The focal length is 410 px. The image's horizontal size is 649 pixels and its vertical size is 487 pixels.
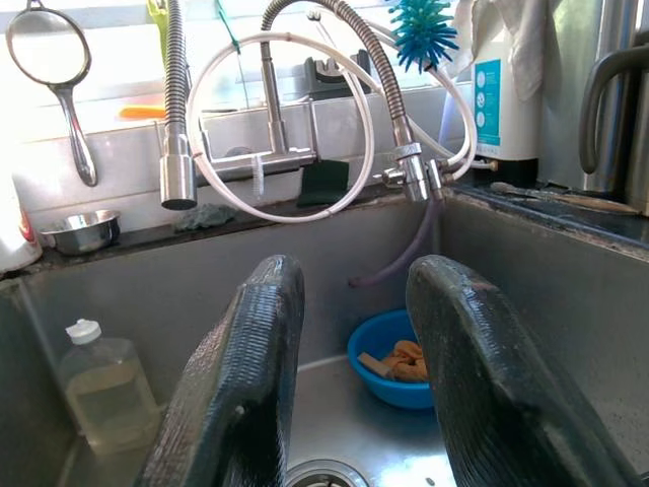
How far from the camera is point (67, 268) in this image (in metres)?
0.447

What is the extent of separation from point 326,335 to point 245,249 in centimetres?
17.3

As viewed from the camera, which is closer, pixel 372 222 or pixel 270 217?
pixel 270 217

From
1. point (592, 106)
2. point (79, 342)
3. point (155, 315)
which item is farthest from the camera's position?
point (155, 315)

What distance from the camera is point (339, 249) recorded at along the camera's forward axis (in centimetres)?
53.7

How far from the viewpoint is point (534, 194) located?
0.442 meters

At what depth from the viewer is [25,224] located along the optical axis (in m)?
0.444

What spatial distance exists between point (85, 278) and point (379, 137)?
1.339ft

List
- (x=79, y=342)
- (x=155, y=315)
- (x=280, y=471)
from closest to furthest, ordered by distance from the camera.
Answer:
(x=280, y=471), (x=79, y=342), (x=155, y=315)

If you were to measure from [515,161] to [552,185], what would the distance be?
63mm

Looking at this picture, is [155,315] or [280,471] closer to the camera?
[280,471]

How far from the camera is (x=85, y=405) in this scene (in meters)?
0.440

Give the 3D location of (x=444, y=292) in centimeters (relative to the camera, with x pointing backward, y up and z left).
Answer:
(-7.8, -1.0, -2.3)

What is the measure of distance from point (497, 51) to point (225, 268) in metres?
0.425

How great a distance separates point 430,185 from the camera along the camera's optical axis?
0.372 meters

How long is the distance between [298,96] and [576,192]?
1.234 feet

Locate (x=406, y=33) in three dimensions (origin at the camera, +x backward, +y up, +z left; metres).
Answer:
(-0.369, 0.192, -0.073)

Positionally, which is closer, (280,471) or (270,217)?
(280,471)

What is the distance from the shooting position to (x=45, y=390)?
17.12 inches

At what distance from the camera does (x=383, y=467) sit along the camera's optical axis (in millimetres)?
421

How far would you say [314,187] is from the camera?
1.807 ft

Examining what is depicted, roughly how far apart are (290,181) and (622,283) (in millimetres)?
380

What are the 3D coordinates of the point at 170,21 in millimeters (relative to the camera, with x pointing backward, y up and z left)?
(-307, 170, 121)
